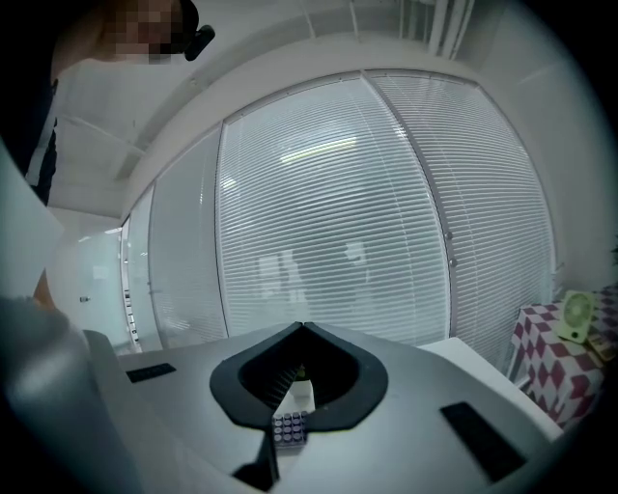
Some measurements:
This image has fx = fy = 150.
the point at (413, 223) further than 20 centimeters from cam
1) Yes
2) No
1) Yes

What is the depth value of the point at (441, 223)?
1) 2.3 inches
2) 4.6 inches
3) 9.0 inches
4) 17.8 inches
4) 17.8 inches

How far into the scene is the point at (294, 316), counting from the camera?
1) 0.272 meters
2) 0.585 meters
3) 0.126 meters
2) 0.585 meters

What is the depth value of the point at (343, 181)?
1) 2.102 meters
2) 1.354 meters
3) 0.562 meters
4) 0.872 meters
3) 0.562 meters

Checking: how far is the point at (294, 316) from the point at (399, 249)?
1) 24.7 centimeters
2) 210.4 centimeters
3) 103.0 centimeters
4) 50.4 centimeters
4) 50.4 centimeters

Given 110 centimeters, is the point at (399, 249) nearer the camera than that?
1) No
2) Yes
2) Yes

